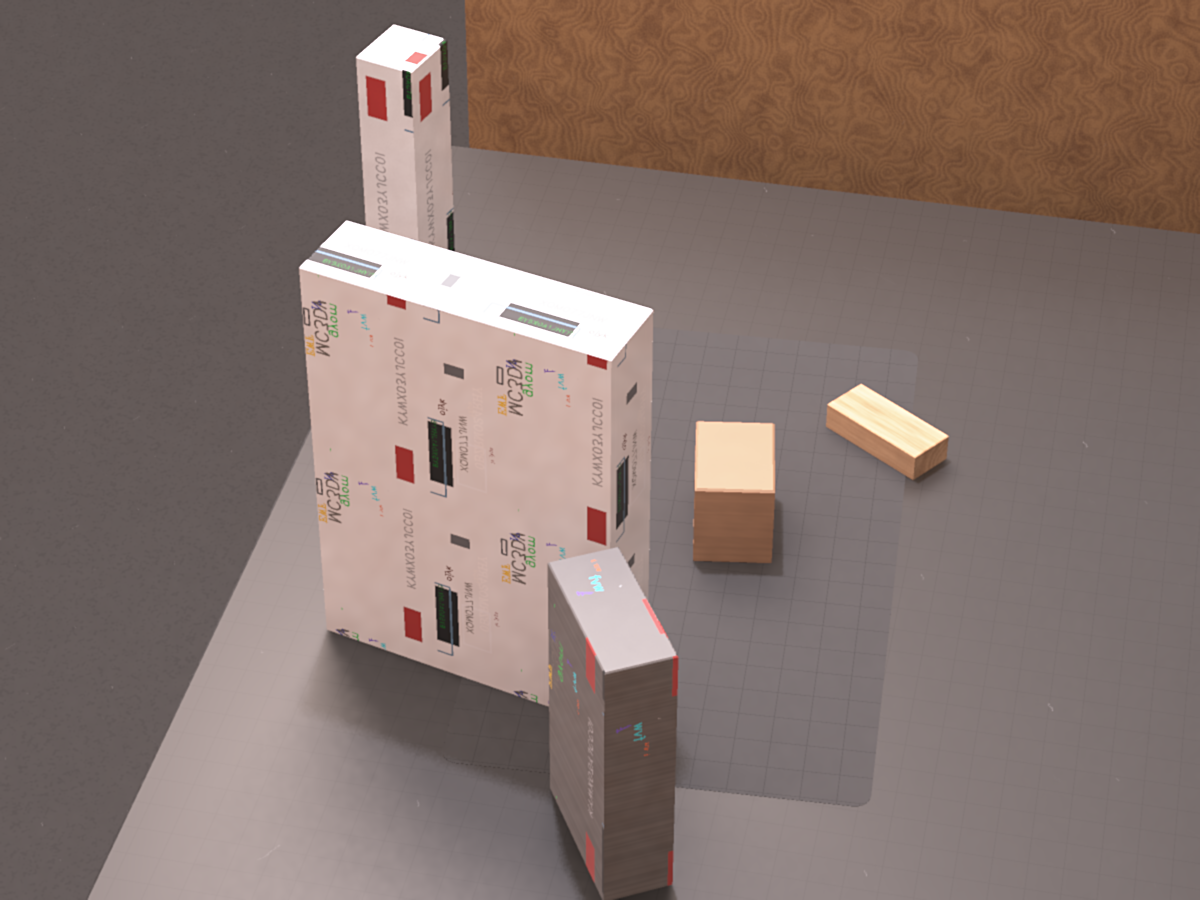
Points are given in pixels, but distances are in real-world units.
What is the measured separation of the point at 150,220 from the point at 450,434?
5.406 ft

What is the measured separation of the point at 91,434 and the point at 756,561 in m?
1.25

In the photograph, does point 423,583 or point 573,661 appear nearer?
point 573,661

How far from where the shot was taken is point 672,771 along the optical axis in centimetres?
151.0

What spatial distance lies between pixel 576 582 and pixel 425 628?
20.4 cm

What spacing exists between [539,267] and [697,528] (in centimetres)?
33.6

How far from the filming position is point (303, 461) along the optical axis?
6.081 feet

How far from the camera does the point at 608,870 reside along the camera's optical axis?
5.051 feet

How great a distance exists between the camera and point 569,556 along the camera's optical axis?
1.59m

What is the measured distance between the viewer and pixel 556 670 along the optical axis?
1548 millimetres

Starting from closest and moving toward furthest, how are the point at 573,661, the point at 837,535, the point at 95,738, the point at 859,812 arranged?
1. the point at 573,661
2. the point at 859,812
3. the point at 837,535
4. the point at 95,738

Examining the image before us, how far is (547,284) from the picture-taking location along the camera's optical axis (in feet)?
5.08

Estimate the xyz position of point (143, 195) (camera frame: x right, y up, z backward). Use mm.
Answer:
(-508, 283, -3198)

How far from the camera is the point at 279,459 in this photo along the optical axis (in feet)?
9.28

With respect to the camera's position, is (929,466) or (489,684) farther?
(929,466)

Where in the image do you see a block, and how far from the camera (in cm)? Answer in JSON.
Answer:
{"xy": [734, 492], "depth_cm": 174.0}

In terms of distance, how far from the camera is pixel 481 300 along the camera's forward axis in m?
1.54

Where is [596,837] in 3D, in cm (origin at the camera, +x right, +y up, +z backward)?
(-0.2, -20.7, -153.8)
